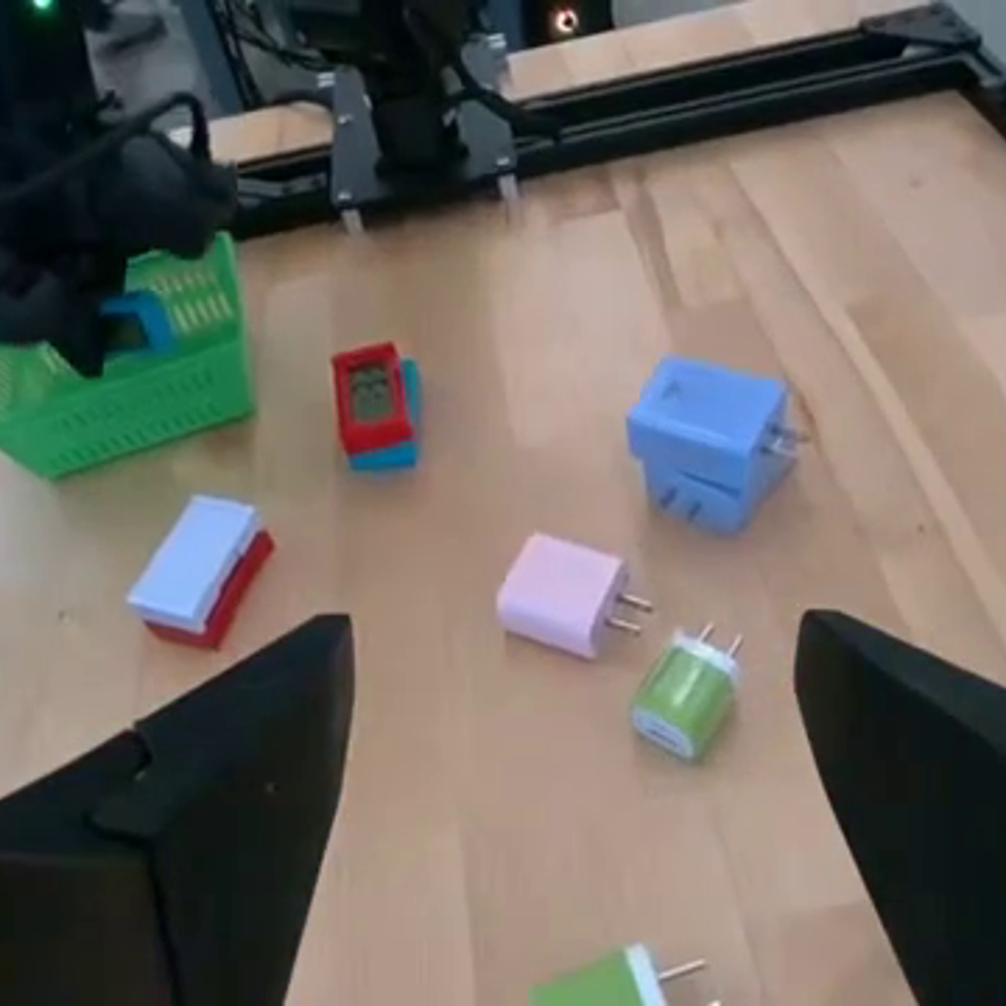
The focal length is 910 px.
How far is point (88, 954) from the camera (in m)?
0.051
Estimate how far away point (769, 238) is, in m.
0.533
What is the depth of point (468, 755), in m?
0.358
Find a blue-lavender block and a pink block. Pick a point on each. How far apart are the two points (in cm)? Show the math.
Blue-lavender block: at (711, 440), depth ~ 37.0 cm
Pink block: at (563, 593), depth ~ 36.9 cm
Difference in the image plane ~ 8.7 cm
Depth difference = 37.0 - 36.9 = 0.1 cm
Total distance = sqrt(difference in the image plane**2 + depth difference**2) = sqrt(8.7**2 + 0.1**2) = 8.7 cm
